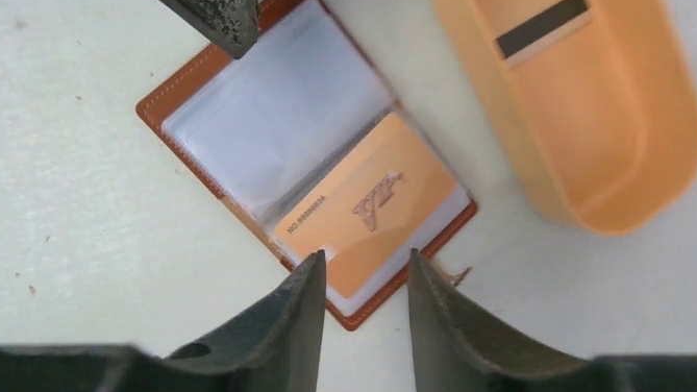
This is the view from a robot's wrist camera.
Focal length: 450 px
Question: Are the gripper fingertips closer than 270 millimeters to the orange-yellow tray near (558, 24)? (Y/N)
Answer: Y

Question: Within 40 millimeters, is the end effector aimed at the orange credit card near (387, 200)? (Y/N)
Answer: N

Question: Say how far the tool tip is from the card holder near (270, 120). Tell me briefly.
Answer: Estimated at 101 millimeters.

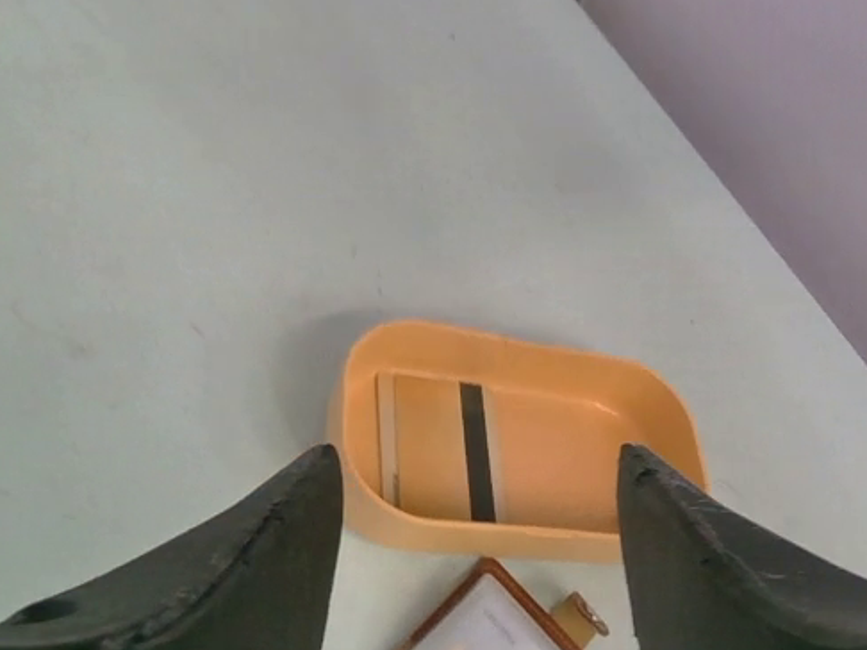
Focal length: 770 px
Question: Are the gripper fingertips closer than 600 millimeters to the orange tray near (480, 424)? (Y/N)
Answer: Y

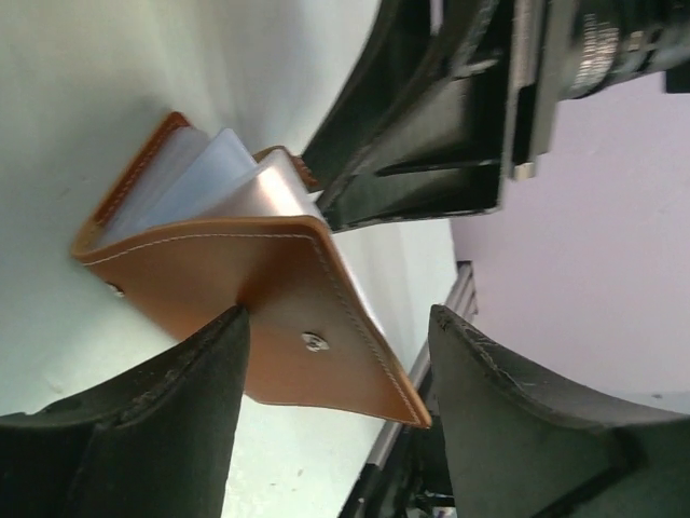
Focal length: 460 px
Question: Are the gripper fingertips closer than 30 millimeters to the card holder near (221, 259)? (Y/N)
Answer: N

